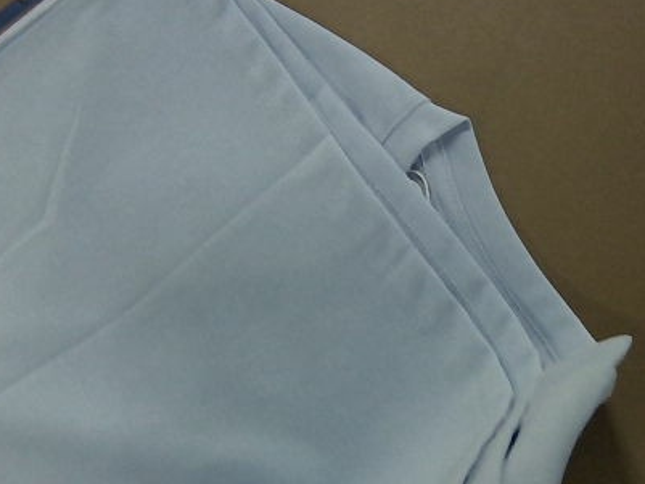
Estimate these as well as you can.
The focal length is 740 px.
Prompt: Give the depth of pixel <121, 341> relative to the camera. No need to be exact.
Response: Close to 34 cm.

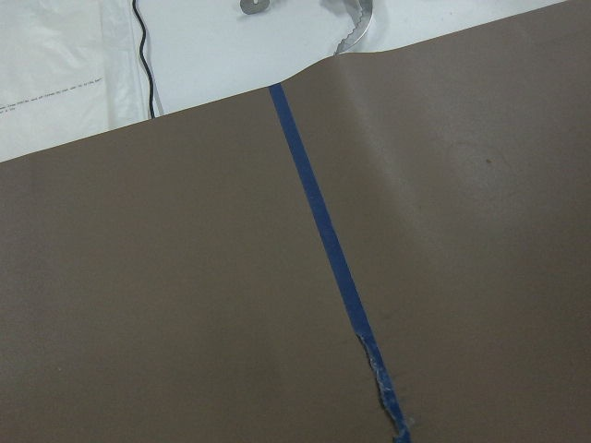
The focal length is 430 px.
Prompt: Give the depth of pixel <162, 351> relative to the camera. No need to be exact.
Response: Close to 26 cm.

